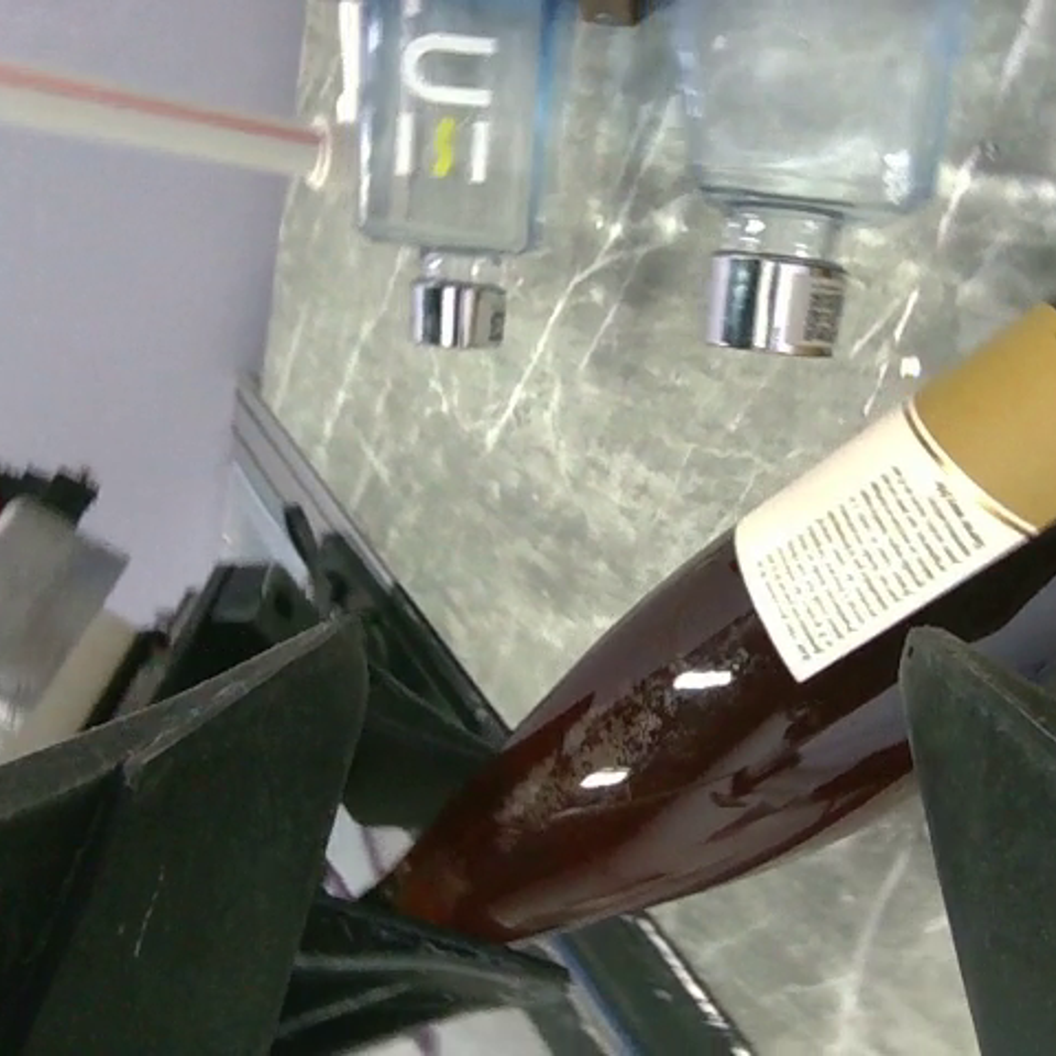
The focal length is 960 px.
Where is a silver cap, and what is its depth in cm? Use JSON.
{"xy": [775, 295], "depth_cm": 21.8}
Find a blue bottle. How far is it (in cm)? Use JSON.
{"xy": [458, 53], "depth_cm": 29.9}
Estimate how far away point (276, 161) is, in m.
0.456
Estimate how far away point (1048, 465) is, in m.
0.167
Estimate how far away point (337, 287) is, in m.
0.592
